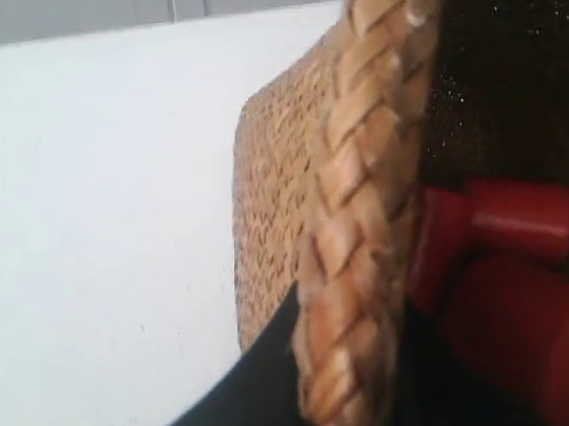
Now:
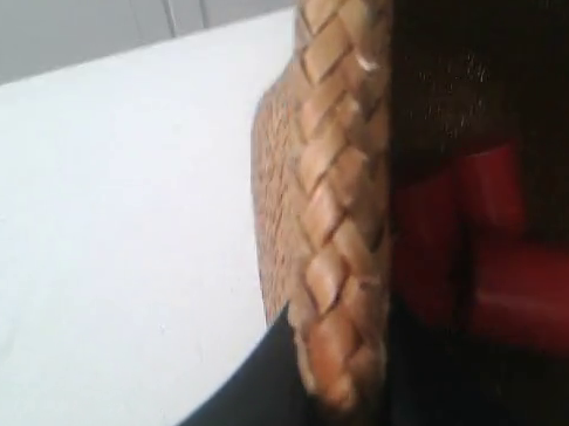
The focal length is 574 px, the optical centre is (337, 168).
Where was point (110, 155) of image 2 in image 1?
[92, 139]
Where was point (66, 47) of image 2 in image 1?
[55, 18]
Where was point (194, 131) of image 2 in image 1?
[186, 124]
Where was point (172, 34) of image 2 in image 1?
[171, 17]
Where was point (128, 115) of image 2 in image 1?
[115, 98]
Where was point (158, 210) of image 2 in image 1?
[140, 205]
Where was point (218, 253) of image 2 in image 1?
[201, 259]
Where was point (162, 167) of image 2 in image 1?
[147, 159]
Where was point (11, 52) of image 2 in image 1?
out of view
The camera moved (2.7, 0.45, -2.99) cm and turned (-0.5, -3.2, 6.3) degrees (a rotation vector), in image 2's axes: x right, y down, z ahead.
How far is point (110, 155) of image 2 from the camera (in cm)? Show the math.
Same point in image 1: (92, 139)
Lens distortion: small
Corrected for the turn = (92, 139) rotated by (0.5, 3.2, -6.3) degrees = (127, 159)
Parallax in x = 127 - 110 = 17 px
Pixels from centre = 127 - 337 = -210 px
Depth = (focal length * move right - pixels from centre * move ahead) / parallax = (574 * 2.7 - (-210) * (-2.99)) / 17 = (1549.8 - 627.9) / 17 = 921.9 / 17 = 54.2 cm
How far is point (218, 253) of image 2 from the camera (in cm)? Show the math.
Same point in image 1: (201, 259)
Lens distortion: small
Corrected for the turn = (201, 259) rotated by (0.5, 3.2, -6.3) degrees = (245, 265)
Parallax in x = 245 - 218 = 27 px
Pixels from centre = 245 - 337 = -92 px
Depth = (focal length * move right - pixels from centre * move ahead) / parallax = (574 * 2.7 - (-92) * (-2.99)) / 27 = (1549.8 - 275.08) / 27 = 1274.72 / 27 = 47.2 cm
